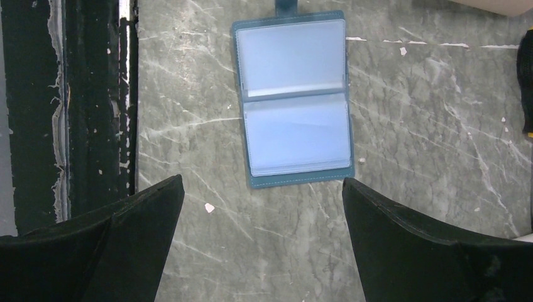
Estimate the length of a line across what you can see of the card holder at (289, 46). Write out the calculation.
True span ≈ 10.1 cm
Opposite edges: (241, 105), (347, 93)
Span in pixels = √((347 − 241)² + (105 − 93)²) = 107 px
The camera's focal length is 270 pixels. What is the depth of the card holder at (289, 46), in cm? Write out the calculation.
Depth = focal length × true span / span in pixels = 270 × 10.1 / 107 = 25.5 cm
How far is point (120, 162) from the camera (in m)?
0.271
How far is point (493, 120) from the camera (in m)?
0.268
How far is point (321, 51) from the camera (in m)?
0.243
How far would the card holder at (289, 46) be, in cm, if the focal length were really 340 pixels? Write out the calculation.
Depth = focal length × true span / span in pixels = 340 × 10.1 / 107 = 32.1 cm
